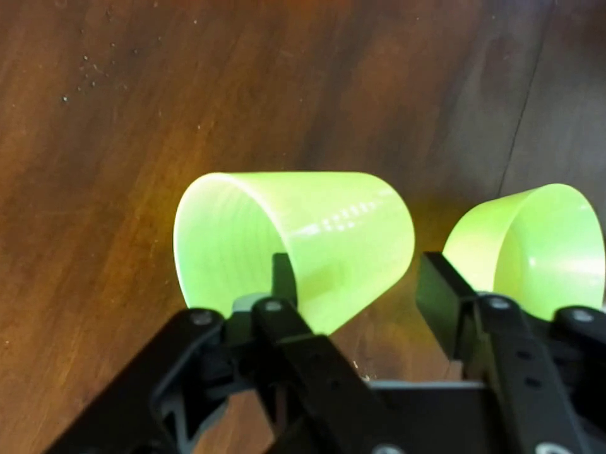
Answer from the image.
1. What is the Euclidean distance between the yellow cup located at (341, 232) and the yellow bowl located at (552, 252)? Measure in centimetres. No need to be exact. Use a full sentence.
The Euclidean distance from the yellow cup located at (341, 232) to the yellow bowl located at (552, 252) measures 23 centimetres.
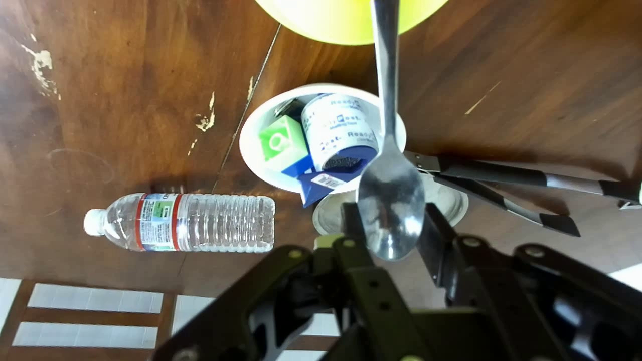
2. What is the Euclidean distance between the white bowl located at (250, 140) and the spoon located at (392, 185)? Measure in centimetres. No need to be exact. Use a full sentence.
The Euclidean distance from the white bowl located at (250, 140) to the spoon located at (392, 185) measures 17 centimetres.
